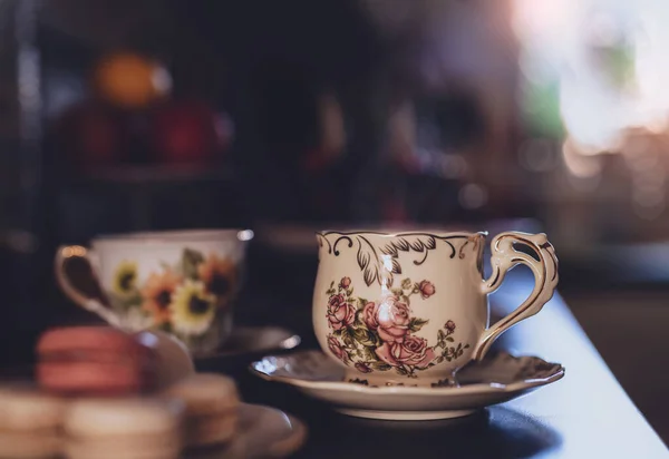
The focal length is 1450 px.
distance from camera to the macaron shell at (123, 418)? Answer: 53.1 centimetres
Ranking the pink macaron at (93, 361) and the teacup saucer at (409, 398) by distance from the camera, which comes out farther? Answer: the teacup saucer
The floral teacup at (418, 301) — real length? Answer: 11.8 centimetres
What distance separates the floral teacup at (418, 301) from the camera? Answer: 68.4 centimetres
